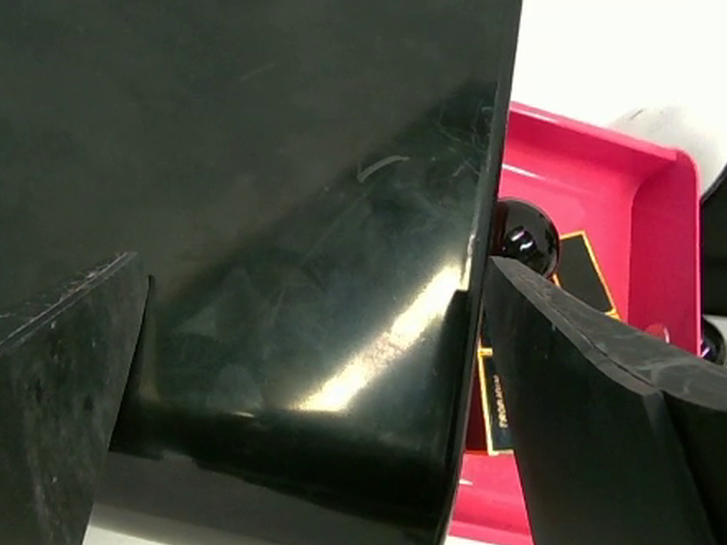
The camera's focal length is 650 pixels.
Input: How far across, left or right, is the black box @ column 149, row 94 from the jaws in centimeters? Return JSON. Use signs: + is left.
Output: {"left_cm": 4.4}
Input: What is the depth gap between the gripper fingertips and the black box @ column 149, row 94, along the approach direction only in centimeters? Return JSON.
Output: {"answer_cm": 4.9}
